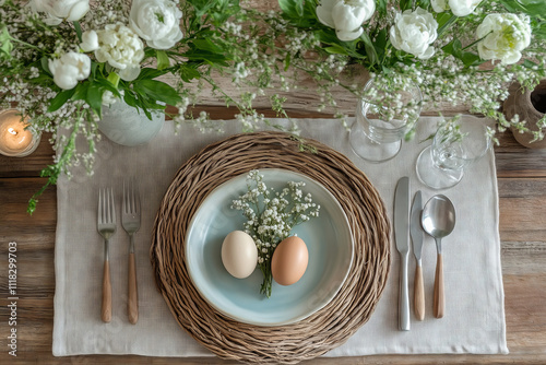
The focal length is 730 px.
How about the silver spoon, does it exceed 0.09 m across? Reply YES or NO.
NO

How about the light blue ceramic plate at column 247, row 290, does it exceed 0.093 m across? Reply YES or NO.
YES

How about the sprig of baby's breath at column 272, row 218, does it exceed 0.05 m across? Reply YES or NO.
YES

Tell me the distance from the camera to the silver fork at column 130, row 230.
Around 0.986 m

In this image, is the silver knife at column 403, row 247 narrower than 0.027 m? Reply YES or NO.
YES

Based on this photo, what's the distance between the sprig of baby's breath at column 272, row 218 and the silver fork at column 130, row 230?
Around 0.194 m

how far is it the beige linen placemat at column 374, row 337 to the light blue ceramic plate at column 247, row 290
Around 0.181 m

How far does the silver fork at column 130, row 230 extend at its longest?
Around 0.191 m

